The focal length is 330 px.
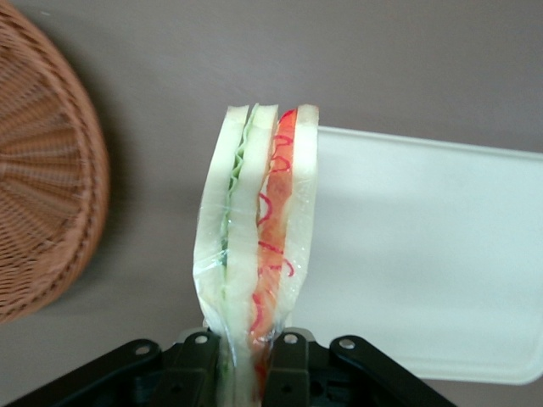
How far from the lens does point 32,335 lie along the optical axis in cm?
35.4

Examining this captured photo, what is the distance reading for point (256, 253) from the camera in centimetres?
12.5

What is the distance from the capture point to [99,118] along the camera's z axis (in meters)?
0.306

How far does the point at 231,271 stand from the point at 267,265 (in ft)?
0.045

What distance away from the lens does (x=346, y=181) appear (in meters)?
0.332

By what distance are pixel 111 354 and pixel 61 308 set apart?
11.85 inches

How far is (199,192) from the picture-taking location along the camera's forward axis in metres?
0.327

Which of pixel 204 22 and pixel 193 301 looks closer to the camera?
pixel 204 22

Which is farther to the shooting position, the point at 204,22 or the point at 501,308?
the point at 501,308

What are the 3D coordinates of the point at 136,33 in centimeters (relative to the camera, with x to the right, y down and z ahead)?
(-12.3, -15.6, 29.3)

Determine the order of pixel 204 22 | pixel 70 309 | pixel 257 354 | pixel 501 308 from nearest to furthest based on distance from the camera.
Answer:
pixel 257 354 < pixel 204 22 < pixel 70 309 < pixel 501 308

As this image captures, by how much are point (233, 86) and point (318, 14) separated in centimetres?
10.1

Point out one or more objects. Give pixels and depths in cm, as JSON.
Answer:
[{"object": "sandwich", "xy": [259, 230], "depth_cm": 12.9}, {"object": "beige tray", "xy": [424, 255], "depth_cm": 35.5}, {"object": "basket", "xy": [42, 170], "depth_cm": 30.3}]

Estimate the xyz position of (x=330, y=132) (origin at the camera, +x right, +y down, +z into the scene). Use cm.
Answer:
(5.5, -7.3, 31.9)

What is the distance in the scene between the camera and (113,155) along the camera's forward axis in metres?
0.314

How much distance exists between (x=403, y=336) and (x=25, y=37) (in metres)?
0.446

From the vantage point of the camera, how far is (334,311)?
364mm

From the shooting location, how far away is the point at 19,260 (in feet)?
1.058
